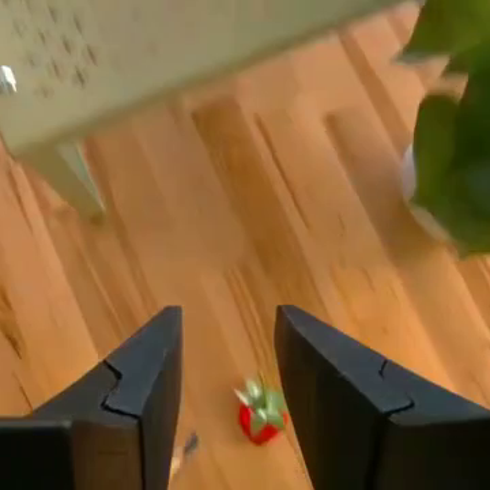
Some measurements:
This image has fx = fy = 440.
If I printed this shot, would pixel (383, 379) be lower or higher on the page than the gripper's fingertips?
Lower

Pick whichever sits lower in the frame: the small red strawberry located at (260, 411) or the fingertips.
The small red strawberry located at (260, 411)

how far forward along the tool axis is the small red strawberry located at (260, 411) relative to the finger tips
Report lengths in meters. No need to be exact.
0.15 m

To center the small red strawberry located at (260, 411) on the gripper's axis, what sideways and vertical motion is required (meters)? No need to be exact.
Right 0.03 m, down 0.16 m

